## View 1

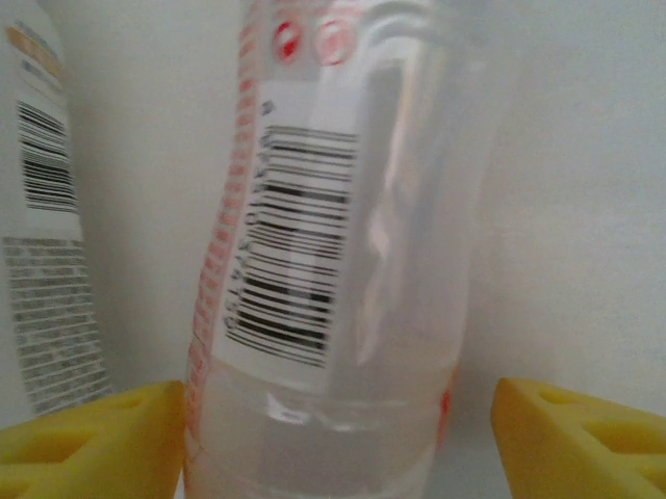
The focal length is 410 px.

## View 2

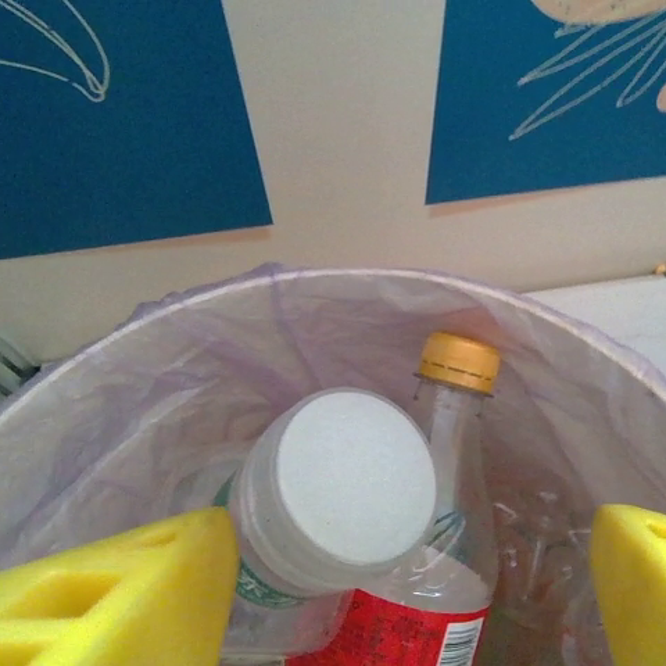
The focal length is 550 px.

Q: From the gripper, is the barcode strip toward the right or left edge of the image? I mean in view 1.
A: Left.
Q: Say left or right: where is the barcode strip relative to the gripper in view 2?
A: Right.
